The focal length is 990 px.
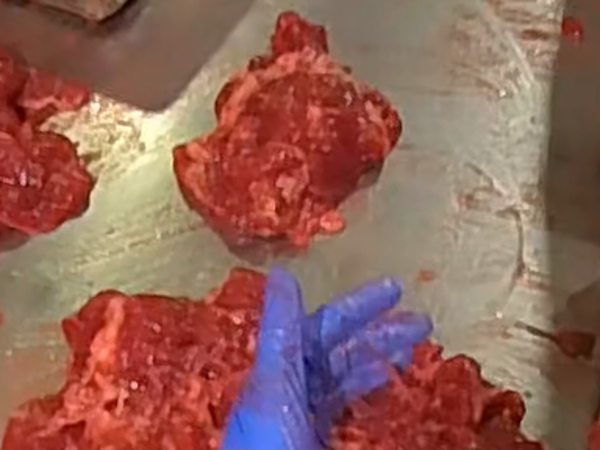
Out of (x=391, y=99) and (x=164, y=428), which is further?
(x=391, y=99)

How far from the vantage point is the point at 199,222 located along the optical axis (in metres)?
0.661

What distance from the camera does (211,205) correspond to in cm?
63.5

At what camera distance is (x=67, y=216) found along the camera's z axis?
2.153 ft

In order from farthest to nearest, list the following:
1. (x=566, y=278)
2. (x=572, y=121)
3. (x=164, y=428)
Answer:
(x=572, y=121), (x=566, y=278), (x=164, y=428)

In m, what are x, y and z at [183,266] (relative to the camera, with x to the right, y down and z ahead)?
(-0.076, 0.027, 0.641)

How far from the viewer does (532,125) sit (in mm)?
688

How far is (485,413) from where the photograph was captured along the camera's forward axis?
54.7 cm

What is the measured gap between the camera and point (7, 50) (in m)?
0.721

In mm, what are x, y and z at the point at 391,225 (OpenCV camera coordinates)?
(60, 1, 650)

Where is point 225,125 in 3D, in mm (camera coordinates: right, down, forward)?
(-50, -67, 668)

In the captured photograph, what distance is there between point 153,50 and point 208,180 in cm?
16.2

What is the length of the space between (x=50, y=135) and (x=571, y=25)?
382 mm

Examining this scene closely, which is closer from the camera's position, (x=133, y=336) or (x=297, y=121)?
(x=133, y=336)

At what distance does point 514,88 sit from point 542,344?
0.204m

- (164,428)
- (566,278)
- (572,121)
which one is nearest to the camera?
(164,428)

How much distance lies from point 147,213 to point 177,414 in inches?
6.65

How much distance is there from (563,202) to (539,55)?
0.403 feet

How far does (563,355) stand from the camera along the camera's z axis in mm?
588

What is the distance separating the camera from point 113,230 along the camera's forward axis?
0.654 m

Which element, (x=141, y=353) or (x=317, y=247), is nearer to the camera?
(x=141, y=353)

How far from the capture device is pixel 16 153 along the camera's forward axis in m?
0.662

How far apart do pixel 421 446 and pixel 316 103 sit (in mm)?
243
